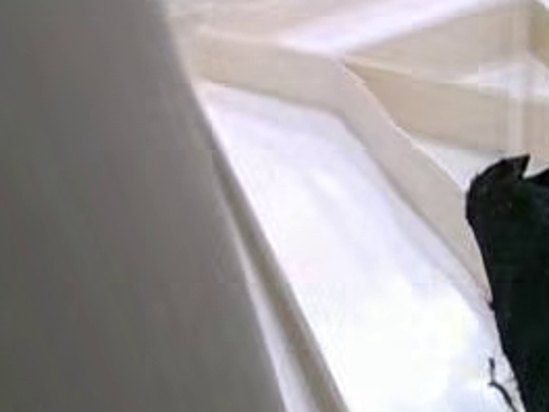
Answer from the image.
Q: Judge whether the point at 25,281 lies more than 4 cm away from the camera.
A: yes
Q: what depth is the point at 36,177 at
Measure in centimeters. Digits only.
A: 6.3
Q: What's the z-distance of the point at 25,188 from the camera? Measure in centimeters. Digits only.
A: 6.3
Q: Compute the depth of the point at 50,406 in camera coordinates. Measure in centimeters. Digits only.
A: 6.7
